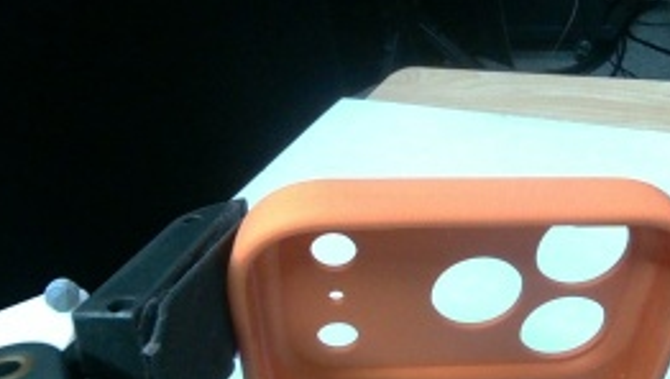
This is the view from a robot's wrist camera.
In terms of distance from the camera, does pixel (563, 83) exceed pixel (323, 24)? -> no
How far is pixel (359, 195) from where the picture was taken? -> ~3.0 inches
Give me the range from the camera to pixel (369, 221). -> ~2.9 inches
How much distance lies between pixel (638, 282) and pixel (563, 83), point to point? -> ~18.3 inches
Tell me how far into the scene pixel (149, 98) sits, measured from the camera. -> ~41.3 inches
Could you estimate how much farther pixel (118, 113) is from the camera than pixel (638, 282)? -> ~36.5 inches
